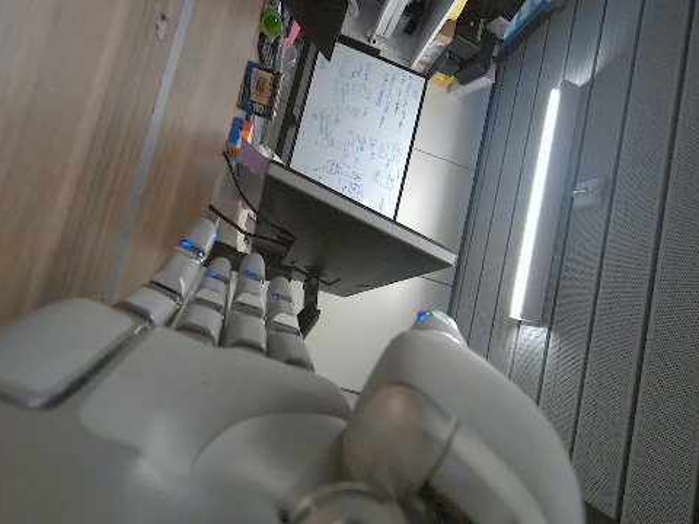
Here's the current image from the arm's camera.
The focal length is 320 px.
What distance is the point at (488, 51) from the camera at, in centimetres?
229.5 centimetres
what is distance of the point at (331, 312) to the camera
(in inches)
89.4 inches
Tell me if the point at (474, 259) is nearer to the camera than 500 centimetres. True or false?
true
